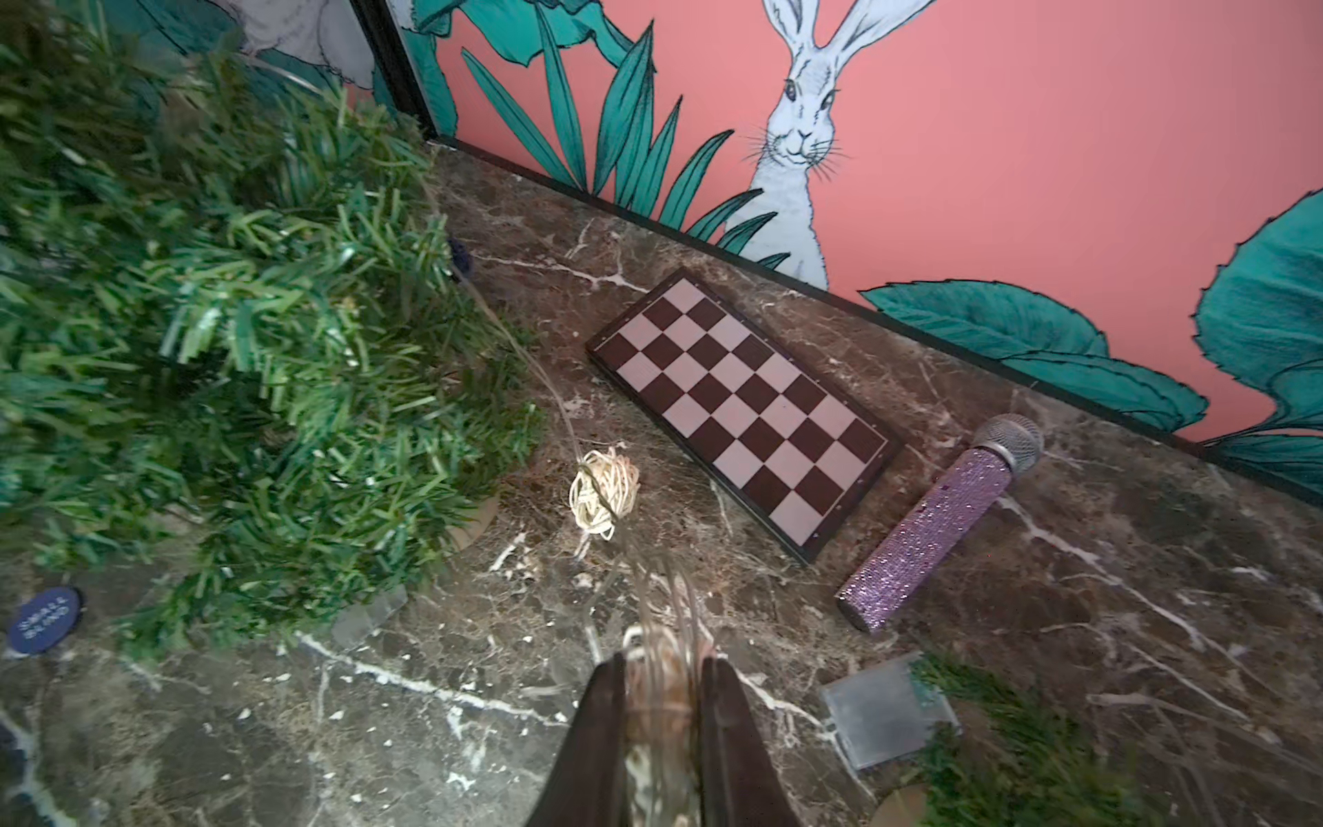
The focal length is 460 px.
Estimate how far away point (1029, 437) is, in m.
0.399
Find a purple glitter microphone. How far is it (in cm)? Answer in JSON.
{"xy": [879, 587], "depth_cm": 35.8}
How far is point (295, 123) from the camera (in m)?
0.173
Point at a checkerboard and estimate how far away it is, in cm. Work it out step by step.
Position in the image: (778, 435)
Edges: (621, 316), (856, 504)
Apparent size = sqrt((856 - 621)^2 + (504 - 316)^2) = 301 px
Physical size: about 27.8 cm
Distance from the camera = focal length * physical size / apparent size = 460 * 27.8 / 301 = 42.5 cm
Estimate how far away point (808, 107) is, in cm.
42.9
